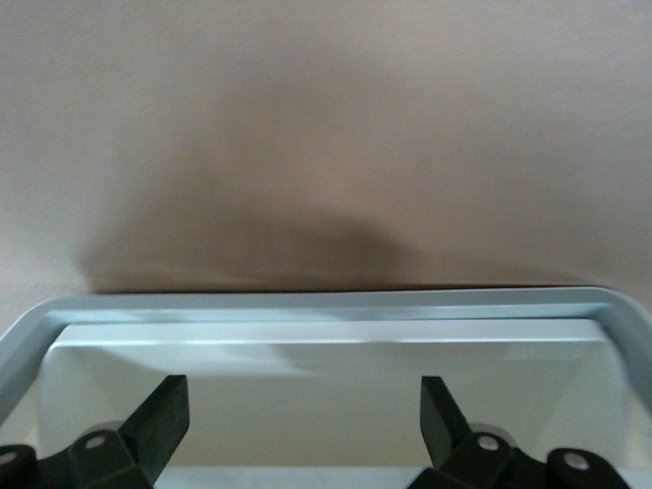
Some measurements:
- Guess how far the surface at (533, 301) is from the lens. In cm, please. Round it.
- Estimated at 18 centimetres.
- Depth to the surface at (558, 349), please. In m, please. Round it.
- It's about 0.17 metres away.
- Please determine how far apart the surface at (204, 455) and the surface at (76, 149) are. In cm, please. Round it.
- 19 centimetres or so.
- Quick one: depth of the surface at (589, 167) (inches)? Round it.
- Roughly 6 inches from the viewpoint.
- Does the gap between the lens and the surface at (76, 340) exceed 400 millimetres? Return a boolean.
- False
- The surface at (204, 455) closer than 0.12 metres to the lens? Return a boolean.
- False
